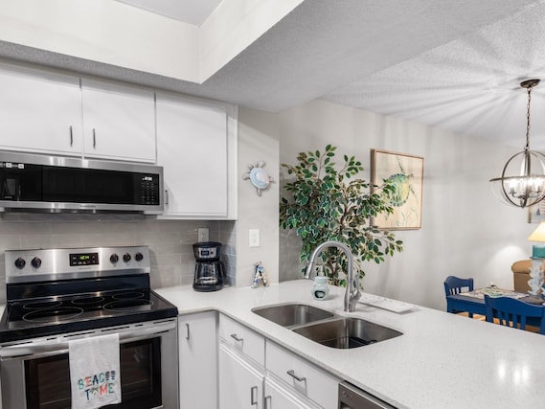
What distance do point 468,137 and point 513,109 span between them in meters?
1.10

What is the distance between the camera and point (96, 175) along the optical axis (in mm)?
1816

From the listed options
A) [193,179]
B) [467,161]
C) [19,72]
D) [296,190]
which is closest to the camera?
[19,72]

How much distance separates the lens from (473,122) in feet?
12.3

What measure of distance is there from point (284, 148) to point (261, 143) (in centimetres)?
42

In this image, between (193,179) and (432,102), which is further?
(432,102)

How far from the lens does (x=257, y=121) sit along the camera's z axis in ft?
7.99

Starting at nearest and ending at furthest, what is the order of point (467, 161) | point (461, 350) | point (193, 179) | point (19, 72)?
1. point (461, 350)
2. point (19, 72)
3. point (193, 179)
4. point (467, 161)

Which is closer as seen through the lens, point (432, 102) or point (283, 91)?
point (283, 91)

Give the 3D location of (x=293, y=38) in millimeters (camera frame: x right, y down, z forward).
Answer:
(90, -711, 1440)

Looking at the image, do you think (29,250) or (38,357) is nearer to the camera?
(38,357)

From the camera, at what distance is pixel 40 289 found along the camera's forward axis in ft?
6.19

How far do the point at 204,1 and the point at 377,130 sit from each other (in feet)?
7.53

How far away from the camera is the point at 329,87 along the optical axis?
2.02 meters

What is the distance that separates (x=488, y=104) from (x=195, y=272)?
308 centimetres

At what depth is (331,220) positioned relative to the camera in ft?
8.26

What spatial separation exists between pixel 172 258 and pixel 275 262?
749 mm

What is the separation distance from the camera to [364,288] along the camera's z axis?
3.35 meters

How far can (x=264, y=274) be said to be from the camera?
244cm

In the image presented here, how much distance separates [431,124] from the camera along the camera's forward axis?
12.7 feet

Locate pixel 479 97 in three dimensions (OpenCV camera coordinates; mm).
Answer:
(1835, -952, 2977)

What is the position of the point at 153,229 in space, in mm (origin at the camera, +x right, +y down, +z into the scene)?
(-824, 173, 2325)

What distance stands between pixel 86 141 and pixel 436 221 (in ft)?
12.2
